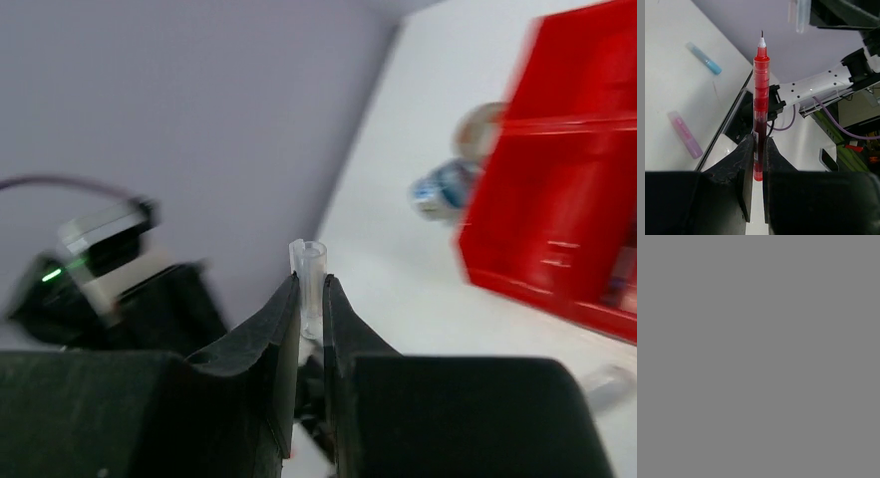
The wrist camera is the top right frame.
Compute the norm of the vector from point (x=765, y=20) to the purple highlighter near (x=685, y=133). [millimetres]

They're about 480 mm apart.

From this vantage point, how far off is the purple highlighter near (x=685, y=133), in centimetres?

Somewhere near 43.1 cm.

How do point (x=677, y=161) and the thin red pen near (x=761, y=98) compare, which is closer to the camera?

The thin red pen near (x=761, y=98), by the look of it.

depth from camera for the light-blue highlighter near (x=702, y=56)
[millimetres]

Looks like 561 mm.

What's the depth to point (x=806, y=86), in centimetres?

Roughly 48.7 cm.

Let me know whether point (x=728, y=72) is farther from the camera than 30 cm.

yep

